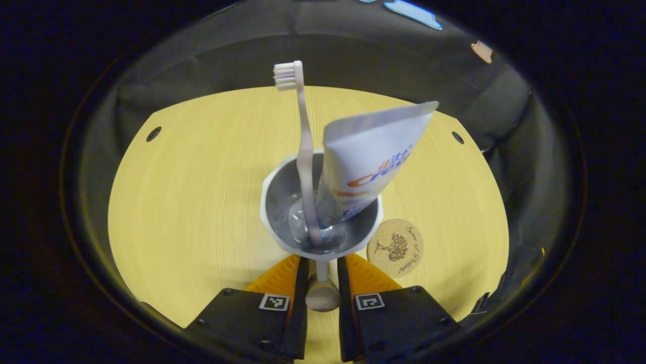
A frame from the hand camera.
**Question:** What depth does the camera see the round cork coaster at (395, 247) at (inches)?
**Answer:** 7.7 in

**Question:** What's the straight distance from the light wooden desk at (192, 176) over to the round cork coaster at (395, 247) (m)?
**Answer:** 0.348 m

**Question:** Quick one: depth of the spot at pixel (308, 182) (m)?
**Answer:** 0.117 m

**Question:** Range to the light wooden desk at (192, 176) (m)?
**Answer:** 0.210 m

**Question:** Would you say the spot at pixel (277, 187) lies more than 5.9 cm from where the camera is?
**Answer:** Yes

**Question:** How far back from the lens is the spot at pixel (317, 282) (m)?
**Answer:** 0.100 m

